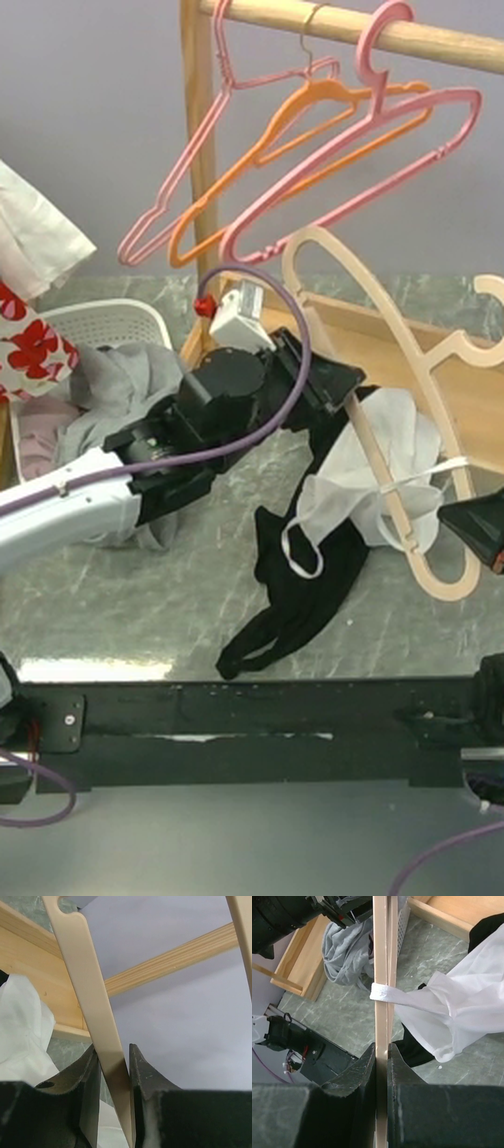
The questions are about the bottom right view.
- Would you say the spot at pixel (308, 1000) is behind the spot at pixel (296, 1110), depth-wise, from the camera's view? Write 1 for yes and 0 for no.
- 1
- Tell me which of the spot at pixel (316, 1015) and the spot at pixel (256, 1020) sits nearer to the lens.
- The spot at pixel (256, 1020)
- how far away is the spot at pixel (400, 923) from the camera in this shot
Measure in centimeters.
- 53.3 cm
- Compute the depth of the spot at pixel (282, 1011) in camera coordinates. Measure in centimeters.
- 81.1 cm
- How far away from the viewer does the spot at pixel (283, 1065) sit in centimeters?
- 70.5 cm
